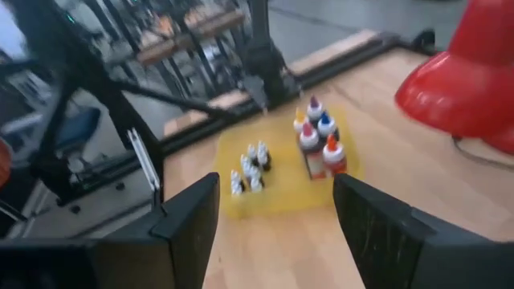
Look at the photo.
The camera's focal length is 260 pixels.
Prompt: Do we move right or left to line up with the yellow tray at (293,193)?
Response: right

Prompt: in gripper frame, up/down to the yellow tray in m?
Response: 0.167 down

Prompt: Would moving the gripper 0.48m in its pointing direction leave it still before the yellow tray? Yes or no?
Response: No.

